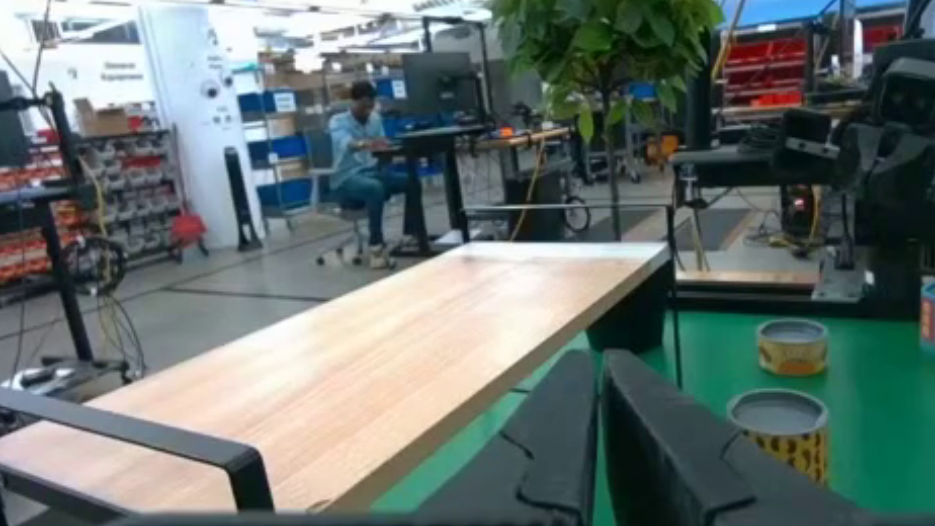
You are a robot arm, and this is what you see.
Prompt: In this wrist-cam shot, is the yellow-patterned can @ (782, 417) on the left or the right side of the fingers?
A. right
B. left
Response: A. right

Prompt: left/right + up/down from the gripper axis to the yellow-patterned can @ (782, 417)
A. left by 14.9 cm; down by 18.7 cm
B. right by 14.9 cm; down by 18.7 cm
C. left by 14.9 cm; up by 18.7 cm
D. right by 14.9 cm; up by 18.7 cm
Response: B. right by 14.9 cm; down by 18.7 cm

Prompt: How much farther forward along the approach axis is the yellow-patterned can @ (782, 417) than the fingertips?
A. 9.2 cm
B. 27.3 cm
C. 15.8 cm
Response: B. 27.3 cm

